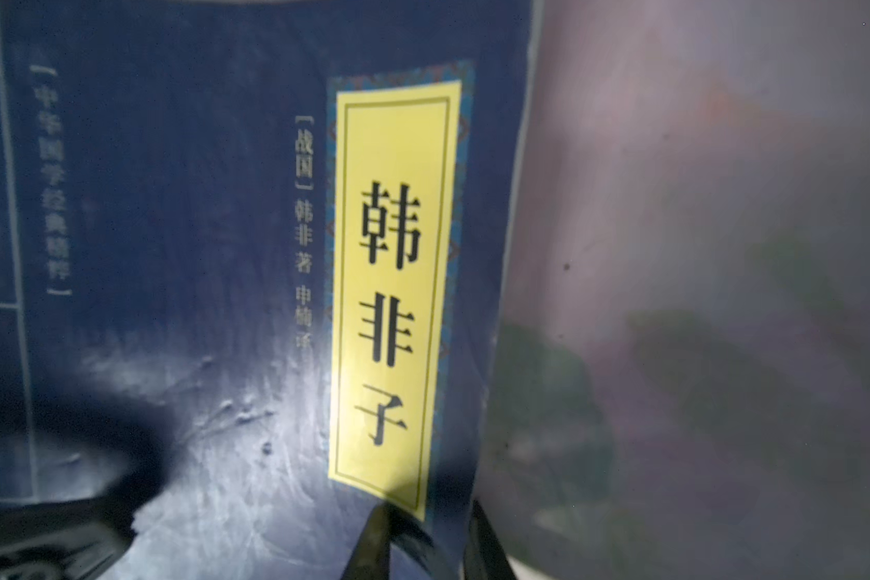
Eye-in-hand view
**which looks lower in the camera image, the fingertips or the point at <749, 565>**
the point at <749, 565>

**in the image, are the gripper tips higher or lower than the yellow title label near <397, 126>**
lower

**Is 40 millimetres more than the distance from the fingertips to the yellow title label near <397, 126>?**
nope

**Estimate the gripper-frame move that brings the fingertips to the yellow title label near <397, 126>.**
4 millimetres to the left, 87 millimetres up, 14 millimetres forward

